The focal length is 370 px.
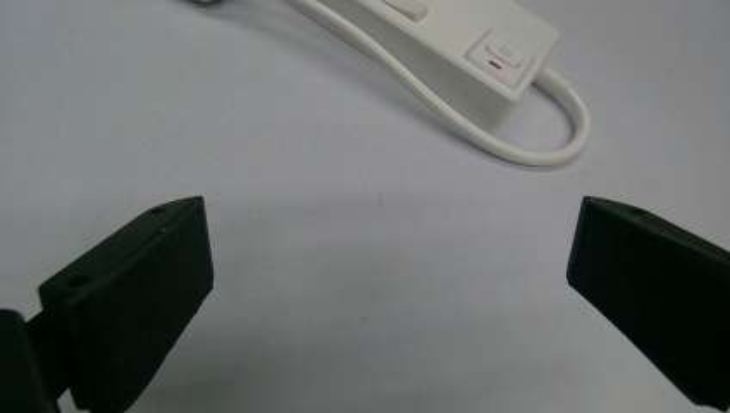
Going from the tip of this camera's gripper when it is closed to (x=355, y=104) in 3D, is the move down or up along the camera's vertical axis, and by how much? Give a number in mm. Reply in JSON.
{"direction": "up", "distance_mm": 55}

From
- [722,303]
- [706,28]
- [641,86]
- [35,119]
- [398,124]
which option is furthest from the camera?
[706,28]

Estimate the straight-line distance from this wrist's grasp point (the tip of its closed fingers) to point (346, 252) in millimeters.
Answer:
30

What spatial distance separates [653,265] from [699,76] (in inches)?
12.07

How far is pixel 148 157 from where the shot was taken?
13.6 centimetres

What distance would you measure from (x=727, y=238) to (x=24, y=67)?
1.078 feet

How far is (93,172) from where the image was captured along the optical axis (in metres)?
0.13

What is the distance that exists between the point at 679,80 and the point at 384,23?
236 mm

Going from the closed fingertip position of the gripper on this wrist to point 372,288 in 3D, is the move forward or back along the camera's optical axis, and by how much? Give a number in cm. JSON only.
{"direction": "forward", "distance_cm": 1.8}

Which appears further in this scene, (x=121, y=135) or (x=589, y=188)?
(x=589, y=188)

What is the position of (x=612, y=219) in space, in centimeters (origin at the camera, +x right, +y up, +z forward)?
(5.4, -0.3, 8.0)

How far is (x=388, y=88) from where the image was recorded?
7.36 inches

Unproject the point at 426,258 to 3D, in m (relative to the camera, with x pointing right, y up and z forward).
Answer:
(0.024, -0.020, 0.141)

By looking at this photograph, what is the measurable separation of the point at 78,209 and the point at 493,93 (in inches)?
6.67

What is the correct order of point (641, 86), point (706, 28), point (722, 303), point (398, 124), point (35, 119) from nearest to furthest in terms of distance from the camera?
1. point (722, 303)
2. point (35, 119)
3. point (398, 124)
4. point (641, 86)
5. point (706, 28)

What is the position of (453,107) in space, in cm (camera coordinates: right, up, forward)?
(4.5, 4.9, 18.5)

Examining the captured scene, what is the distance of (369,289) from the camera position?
13.0 cm

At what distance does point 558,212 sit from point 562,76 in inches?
4.35

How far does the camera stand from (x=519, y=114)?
20.1 cm

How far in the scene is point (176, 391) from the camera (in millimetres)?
102

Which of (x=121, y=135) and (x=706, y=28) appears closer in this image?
(x=121, y=135)

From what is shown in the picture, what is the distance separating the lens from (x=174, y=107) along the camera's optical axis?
15.0 cm

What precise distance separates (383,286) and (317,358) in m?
0.03

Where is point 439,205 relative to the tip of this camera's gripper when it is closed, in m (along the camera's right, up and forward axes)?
(0.021, 0.007, 0.044)

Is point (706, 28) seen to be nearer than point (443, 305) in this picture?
No

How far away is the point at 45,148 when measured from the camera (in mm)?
128

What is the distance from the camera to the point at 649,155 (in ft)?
0.69
